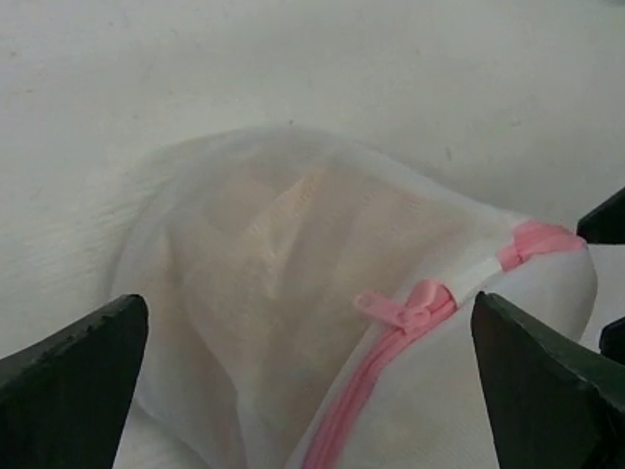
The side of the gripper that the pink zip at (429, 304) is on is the right.
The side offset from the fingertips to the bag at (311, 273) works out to 5 mm to the left.
